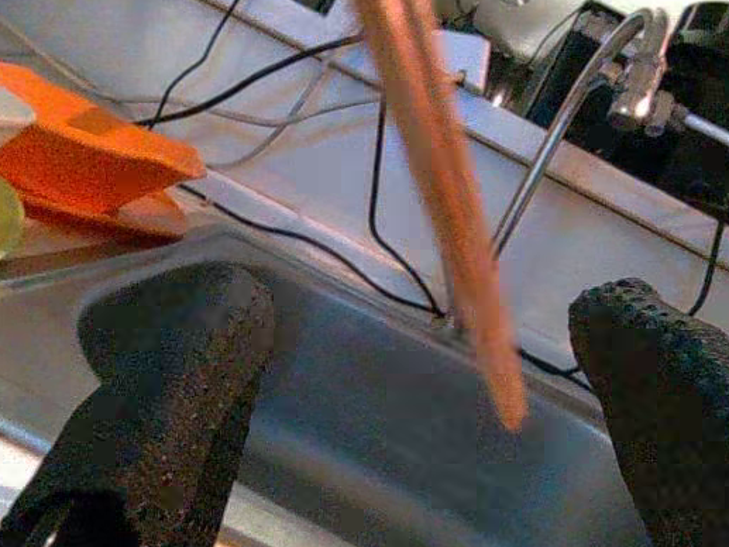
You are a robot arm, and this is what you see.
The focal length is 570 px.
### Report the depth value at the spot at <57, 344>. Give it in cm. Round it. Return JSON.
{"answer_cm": 23}

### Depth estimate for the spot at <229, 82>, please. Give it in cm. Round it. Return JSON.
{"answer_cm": 60}

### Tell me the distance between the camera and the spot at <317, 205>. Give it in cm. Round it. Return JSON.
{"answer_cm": 63}

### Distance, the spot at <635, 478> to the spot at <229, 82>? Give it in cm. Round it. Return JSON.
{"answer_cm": 60}

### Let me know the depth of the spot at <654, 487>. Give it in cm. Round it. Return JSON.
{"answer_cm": 8}

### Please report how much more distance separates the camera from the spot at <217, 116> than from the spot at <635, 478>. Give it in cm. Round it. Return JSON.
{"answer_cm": 53}

